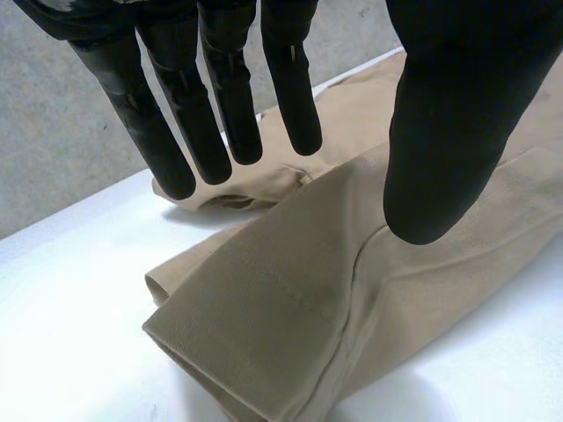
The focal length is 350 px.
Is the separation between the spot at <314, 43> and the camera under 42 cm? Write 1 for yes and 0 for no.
0

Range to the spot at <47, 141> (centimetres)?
Close to 59.6 cm.

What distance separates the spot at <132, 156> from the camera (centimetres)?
I'd estimate 66.6 cm.

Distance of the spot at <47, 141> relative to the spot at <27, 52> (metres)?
Looks like 0.141 m.

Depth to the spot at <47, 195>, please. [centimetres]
62.0 cm or so.

